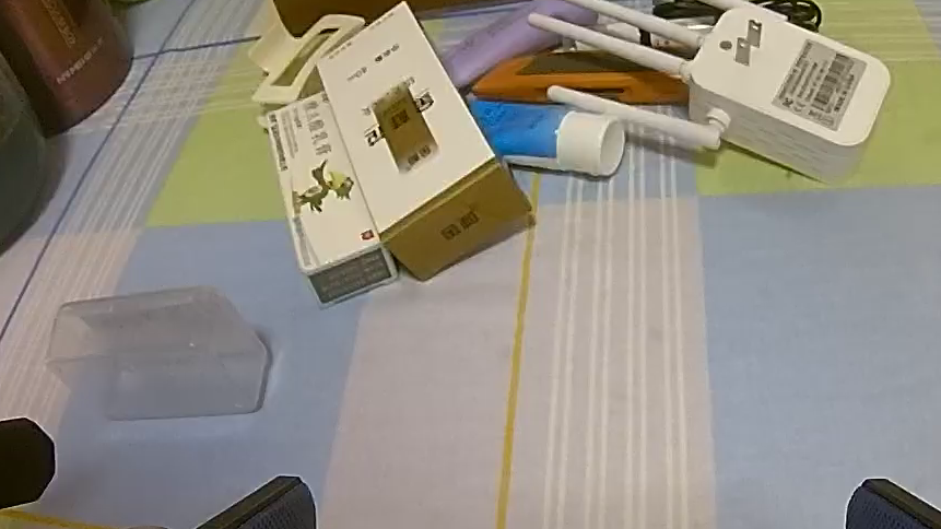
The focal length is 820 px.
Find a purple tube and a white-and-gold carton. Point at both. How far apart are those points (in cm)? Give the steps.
Purple tube: pixel (496, 48), depth ≈ 43.2 cm
White-and-gold carton: pixel (420, 136), depth ≈ 34.1 cm
Gap across the image ≈ 7.0 cm
Depth gap = 43.2 − 34.1 = 9.1 cm
Total distance = √(gap across the image² + depth gap²) = √(7.0² + 9.1²) = 11.5 cm
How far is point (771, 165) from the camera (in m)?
0.369
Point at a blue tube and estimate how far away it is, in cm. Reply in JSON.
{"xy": [551, 136], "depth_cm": 36.5}
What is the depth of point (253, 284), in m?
0.358
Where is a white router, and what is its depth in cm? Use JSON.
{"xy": [802, 92], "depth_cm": 34.4}
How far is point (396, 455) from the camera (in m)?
0.295
